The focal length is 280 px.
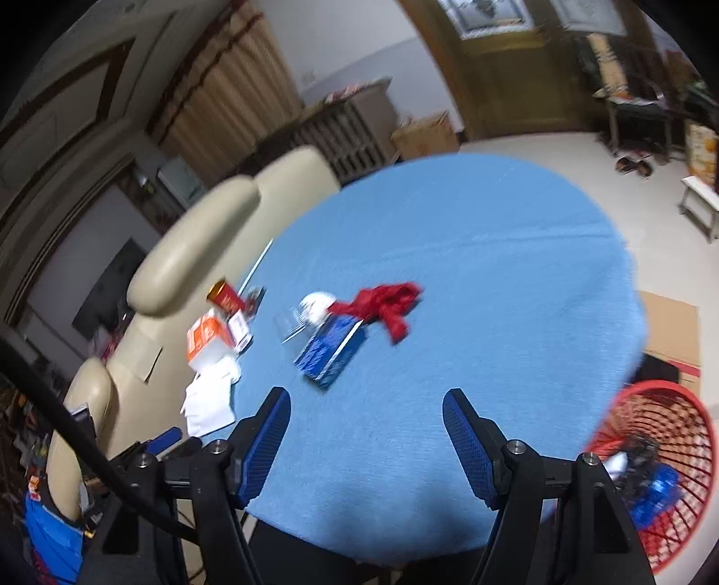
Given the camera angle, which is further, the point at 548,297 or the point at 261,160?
the point at 261,160

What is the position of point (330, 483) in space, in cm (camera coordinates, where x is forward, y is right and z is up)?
(26.2, -3.6, -18.1)

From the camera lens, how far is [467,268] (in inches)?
14.18

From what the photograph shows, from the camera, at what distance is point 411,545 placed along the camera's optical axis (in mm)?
185

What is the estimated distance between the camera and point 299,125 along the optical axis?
6.030ft

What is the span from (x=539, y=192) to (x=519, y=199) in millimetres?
45

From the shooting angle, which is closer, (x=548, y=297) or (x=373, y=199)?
(x=548, y=297)

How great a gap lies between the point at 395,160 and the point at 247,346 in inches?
82.17

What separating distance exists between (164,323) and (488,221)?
0.77 metres

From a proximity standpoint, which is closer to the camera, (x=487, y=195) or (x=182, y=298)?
(x=487, y=195)

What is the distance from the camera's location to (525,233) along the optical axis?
13.51 inches

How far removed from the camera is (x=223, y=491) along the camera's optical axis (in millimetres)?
58

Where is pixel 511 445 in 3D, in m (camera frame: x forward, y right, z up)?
(0.074, 0.048, -0.042)

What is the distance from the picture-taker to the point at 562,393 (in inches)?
7.96

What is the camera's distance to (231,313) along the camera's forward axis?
597 mm

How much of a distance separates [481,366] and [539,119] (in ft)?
8.70

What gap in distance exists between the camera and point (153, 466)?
6.1cm

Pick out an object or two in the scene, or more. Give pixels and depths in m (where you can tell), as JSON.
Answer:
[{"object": "red mesh basket", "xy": [673, 445]}, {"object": "red cup", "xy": [224, 293], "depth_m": 0.569}, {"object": "crumpled red wrapper", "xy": [389, 304], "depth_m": 0.360}, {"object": "orange carton", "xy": [207, 337], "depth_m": 0.465}, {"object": "blue foil packet", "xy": [332, 348], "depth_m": 0.333}]
